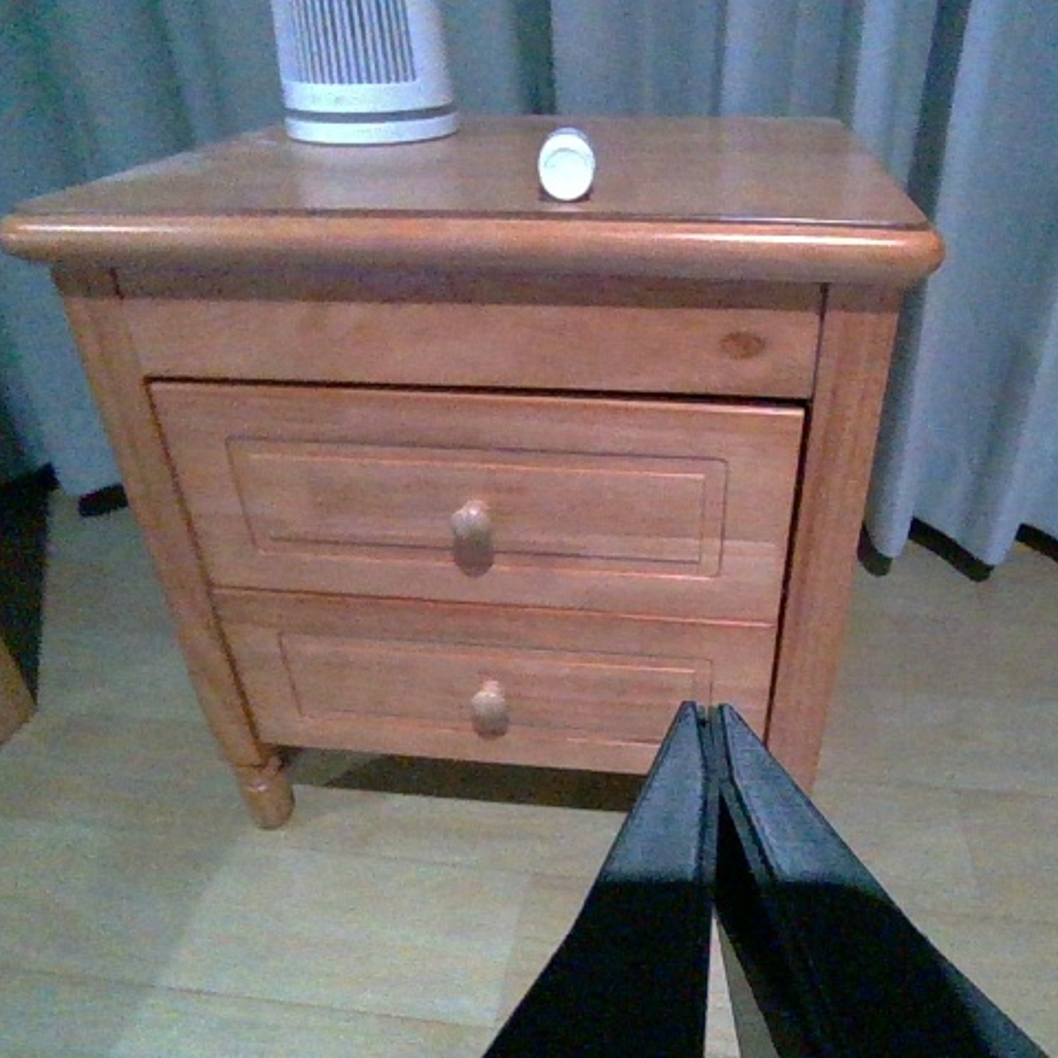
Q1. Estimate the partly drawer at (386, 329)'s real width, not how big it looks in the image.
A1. approximately 5.8 cm

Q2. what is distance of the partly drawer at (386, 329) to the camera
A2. approximately 47.8 cm

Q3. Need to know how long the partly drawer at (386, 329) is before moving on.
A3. approximately 38.1 cm

